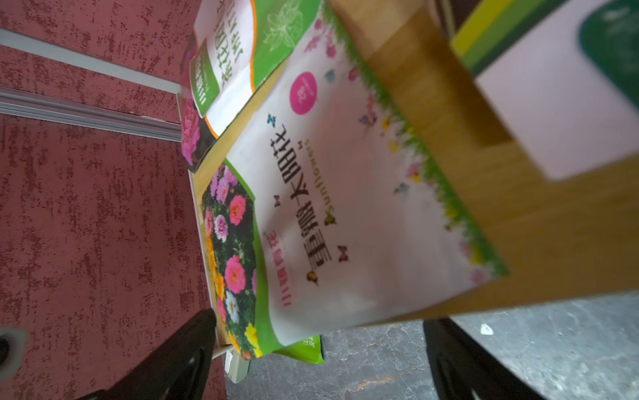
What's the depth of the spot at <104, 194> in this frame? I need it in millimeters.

Around 486mm

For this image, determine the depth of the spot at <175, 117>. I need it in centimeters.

Around 59.8cm

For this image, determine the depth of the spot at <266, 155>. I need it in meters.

Around 0.110m

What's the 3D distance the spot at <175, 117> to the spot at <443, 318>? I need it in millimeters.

Around 706mm

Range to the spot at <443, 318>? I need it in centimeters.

Around 8.4cm

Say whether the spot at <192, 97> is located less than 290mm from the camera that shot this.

Yes

